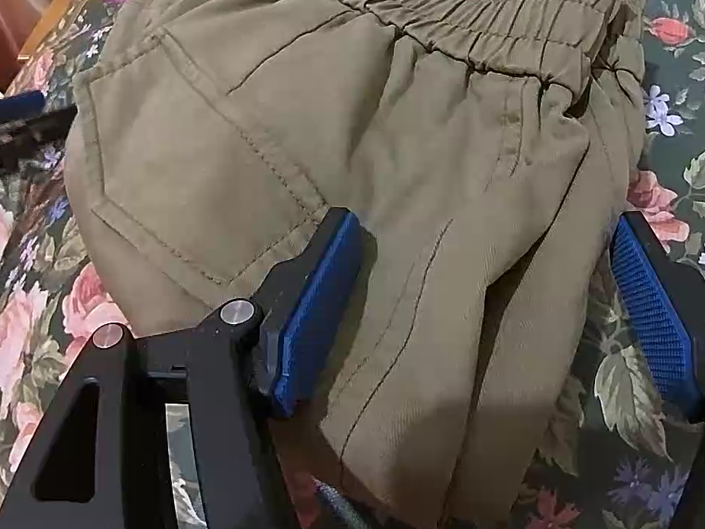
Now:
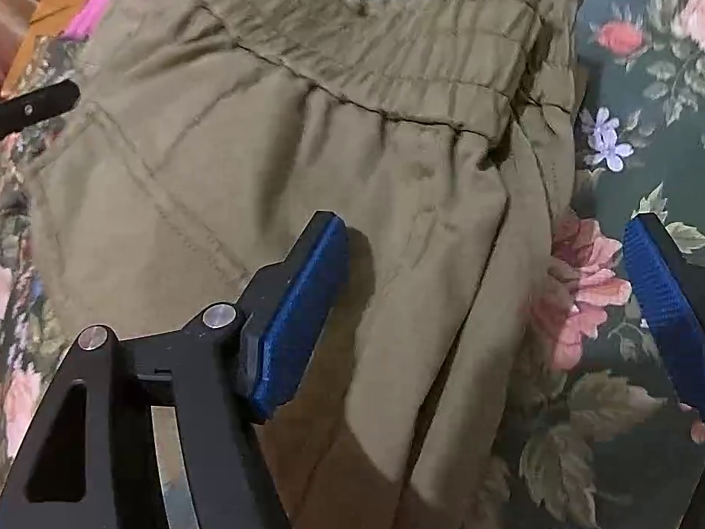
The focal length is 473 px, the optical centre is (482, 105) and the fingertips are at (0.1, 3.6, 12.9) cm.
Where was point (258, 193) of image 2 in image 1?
[342, 123]
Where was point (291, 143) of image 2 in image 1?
[377, 80]
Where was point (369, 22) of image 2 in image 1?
out of view
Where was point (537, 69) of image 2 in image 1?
[612, 41]
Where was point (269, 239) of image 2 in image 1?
[352, 167]
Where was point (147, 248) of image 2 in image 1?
[215, 165]
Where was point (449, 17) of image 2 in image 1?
out of view
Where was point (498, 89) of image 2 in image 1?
[584, 51]
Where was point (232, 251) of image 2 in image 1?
[313, 176]
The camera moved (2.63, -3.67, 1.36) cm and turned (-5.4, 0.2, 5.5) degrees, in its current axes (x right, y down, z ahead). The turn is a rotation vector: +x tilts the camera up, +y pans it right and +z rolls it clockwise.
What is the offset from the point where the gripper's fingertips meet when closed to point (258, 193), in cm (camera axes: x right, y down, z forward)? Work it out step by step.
In image 1: (342, 123)
Lens distortion: too large to triangulate
Depth ≈ 13.1 cm
Right of the camera ≈ -6.8 cm
Down from the camera ≈ 2.7 cm
Offset = (right, down, depth) - fingertips = (-6.8, 2.7, 13.1) - (0.1, 3.6, 12.9) = (-6.9, -0.9, 0.2) cm
Would closing now pinch that exact spot? no
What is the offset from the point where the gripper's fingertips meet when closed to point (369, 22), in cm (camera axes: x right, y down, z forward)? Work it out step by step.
In image 1: out of view, so can't triangulate
Depth ≈ 18.0 cm
Right of the camera = (x - centre x) * depth / focal length = (369 - 482) * 18.0 / 473 = -4.3 cm
Down from the camera = (y - centre y) * depth / focal length = (22 - 105) * 18.0 / 473 = -3.2 cm
Offset = (right, down, depth) - fingertips = (-4.3, -3.2, 18.0) - (0.1, 3.6, 12.9) = (-4.4, -6.8, 5.1) cm
Would closing now pinch that exact spot? no
